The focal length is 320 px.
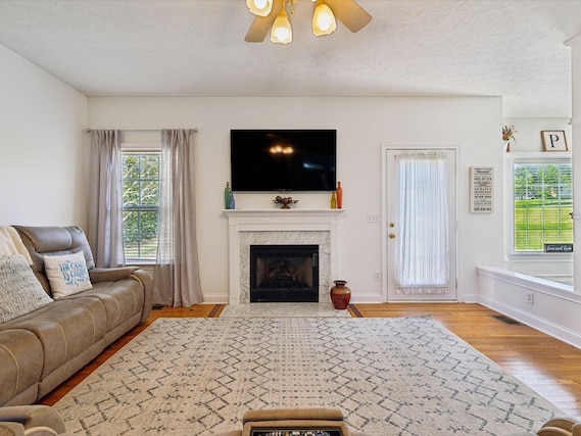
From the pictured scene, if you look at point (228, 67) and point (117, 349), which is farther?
point (228, 67)

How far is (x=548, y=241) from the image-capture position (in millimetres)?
5193

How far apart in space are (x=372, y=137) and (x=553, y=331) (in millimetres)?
2915

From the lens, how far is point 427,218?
448cm

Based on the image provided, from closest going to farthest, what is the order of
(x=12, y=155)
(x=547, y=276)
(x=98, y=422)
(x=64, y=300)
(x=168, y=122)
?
(x=98, y=422)
(x=64, y=300)
(x=12, y=155)
(x=168, y=122)
(x=547, y=276)

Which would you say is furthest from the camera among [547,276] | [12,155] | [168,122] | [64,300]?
[547,276]

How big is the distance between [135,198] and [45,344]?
8.99ft

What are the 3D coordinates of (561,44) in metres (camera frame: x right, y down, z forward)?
(2.56, -1.65, 3.18)

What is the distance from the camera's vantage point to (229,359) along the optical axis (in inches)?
103

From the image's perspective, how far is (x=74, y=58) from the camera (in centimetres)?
324

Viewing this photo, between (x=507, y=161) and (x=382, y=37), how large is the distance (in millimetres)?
3439

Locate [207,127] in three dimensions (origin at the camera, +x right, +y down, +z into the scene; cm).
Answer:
(-113, -124, 438)

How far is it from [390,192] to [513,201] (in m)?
2.18

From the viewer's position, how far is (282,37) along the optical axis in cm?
221

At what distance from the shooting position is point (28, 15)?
252 centimetres

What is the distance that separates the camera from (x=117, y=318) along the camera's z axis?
9.14ft

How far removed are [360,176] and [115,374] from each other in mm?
3556

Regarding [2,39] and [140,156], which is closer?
[2,39]

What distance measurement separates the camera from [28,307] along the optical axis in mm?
2276

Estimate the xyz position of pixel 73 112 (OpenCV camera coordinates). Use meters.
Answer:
(-2.77, -1.34, 4.02)

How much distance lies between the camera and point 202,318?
3739 mm

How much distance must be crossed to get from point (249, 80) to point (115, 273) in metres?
2.65

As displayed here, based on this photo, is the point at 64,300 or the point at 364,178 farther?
the point at 364,178
